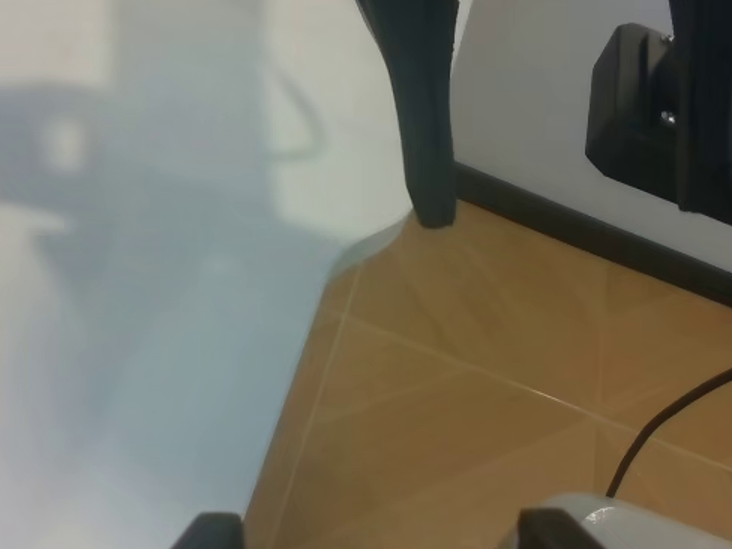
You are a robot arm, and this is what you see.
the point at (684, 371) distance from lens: 66 inches.
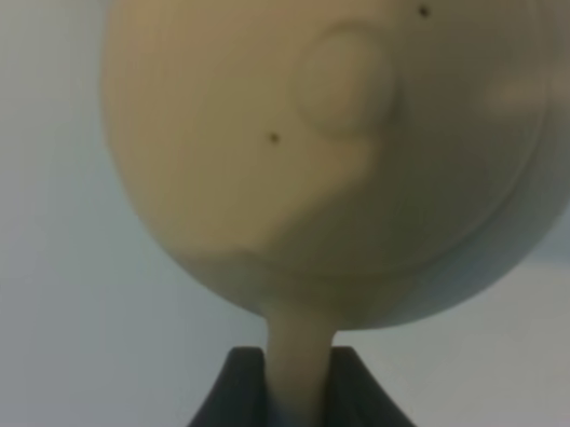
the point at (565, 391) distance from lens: 8 inches.
